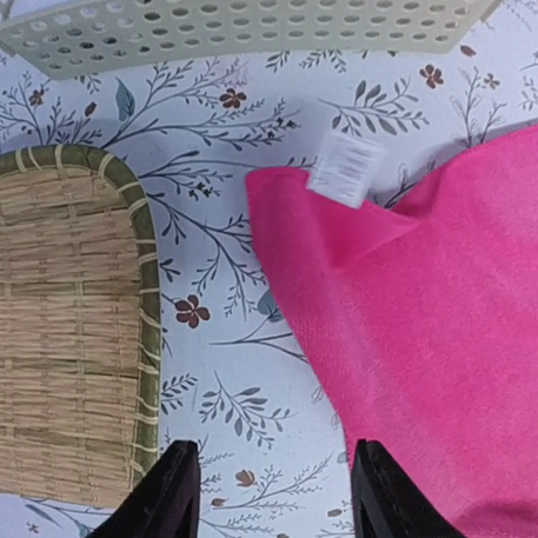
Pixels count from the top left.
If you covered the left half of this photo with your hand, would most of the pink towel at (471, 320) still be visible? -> Yes
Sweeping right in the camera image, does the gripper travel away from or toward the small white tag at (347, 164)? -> Toward
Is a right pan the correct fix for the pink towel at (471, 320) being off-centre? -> Yes
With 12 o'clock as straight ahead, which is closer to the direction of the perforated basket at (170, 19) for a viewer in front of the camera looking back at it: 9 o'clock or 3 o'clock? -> 3 o'clock
